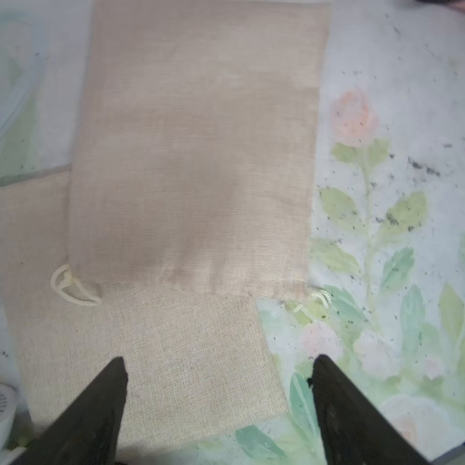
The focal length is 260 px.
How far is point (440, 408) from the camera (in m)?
0.226
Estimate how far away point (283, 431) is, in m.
0.225
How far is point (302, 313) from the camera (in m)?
0.229
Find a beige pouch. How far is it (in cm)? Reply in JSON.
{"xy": [167, 120], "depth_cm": 22.9}
